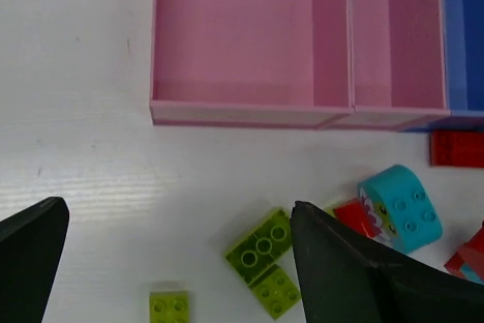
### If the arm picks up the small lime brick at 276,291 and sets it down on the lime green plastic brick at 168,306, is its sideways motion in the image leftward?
yes

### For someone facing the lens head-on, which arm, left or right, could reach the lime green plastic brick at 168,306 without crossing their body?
right

